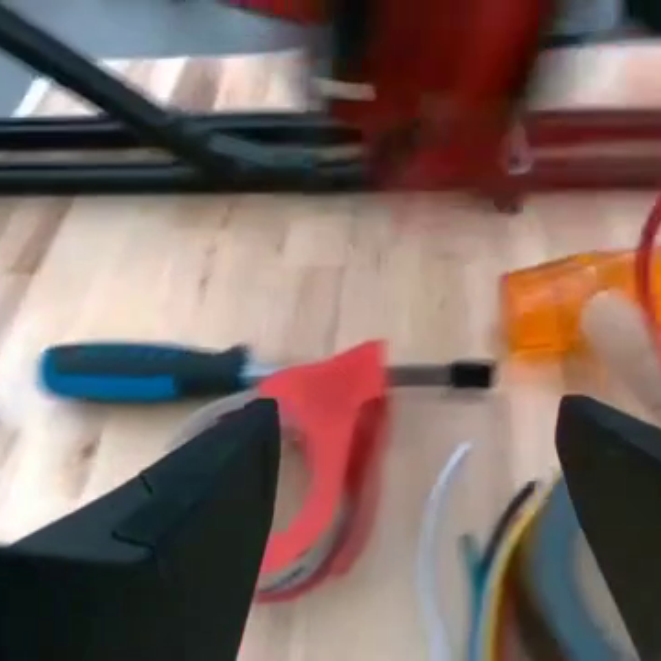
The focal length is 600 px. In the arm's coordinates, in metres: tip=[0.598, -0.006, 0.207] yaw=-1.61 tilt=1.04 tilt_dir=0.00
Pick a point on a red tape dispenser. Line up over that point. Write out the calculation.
Red tape dispenser: pixel (331, 441)
Spot straight below the gripper: (412, 654)
Gap right in the picture ≈ -0.033 m
Gap up in the picture ≈ 0.074 m
Picture right, in the arm's axes = (cos(yaw), sin(yaw)) = (cos(-1.61), sin(-1.61)) = (-0.039, -0.999)
Picture up, in the arm's axes = (-sin(yaw), cos(yaw)) = (0.999, -0.039)
Move = gap right × picture right + gap up × picture up = -0.033 × (-0.039, -0.999) + 0.074 × (0.999, -0.039) = (0.075, 0.030) m
Target = tip + move = (0.598, -0.006) + (0.075, 0.030) = (0.673, 0.024) m
Distance to move = √(0.075² + 0.030²) = 0.081 m
Lined up to begin with (within 0.02 m)? 0.081 ≥ 0.02, so no
